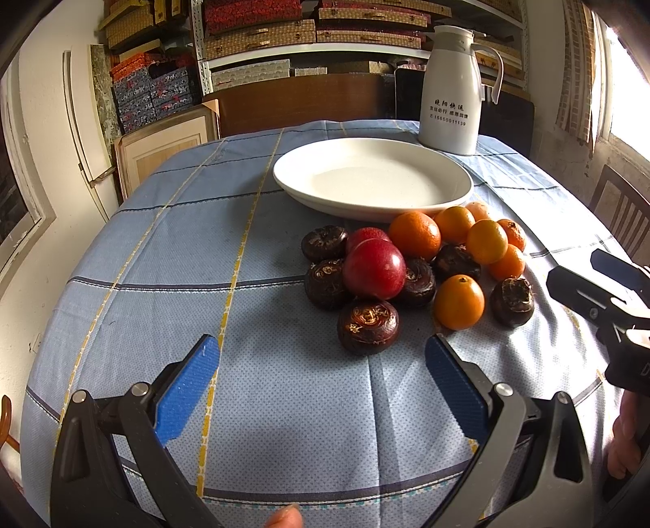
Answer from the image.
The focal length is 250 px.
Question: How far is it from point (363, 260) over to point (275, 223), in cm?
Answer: 15.1cm.

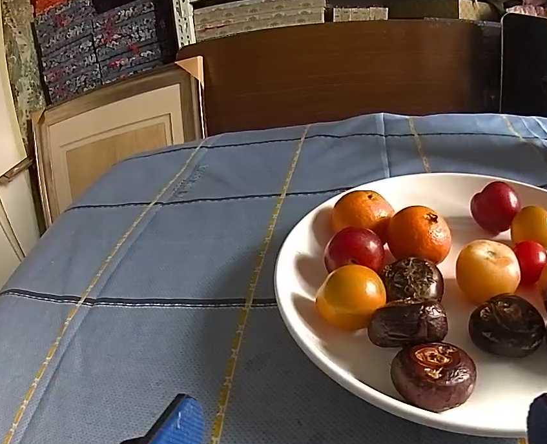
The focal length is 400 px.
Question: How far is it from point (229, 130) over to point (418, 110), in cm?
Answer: 56.2cm.

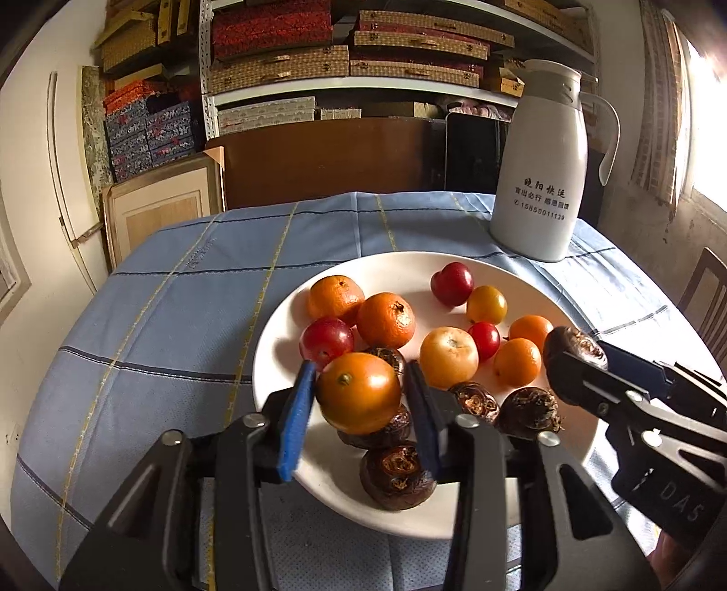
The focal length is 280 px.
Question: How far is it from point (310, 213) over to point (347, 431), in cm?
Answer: 41.2cm.

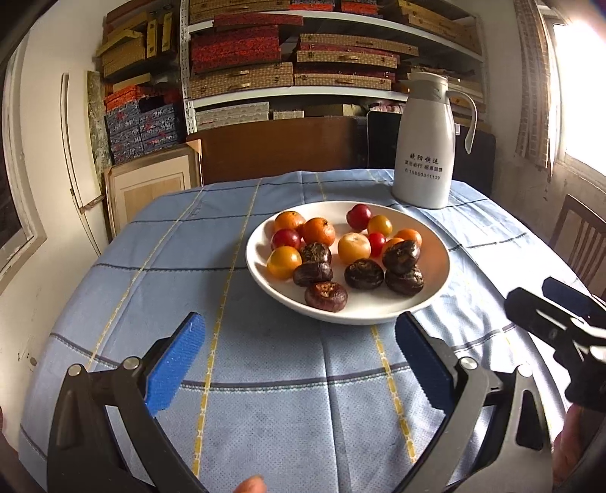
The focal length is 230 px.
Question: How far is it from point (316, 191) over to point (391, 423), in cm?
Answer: 48.7cm.

